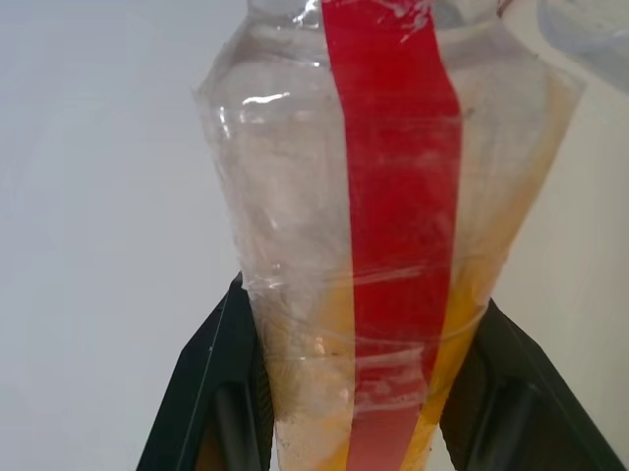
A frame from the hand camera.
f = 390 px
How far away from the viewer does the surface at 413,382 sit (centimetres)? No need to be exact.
6 centimetres
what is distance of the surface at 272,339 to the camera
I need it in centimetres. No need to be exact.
7 centimetres
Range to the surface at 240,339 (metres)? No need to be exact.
0.06 metres
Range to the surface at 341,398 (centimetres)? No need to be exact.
7 centimetres
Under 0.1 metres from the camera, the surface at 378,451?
yes
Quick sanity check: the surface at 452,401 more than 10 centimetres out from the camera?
no
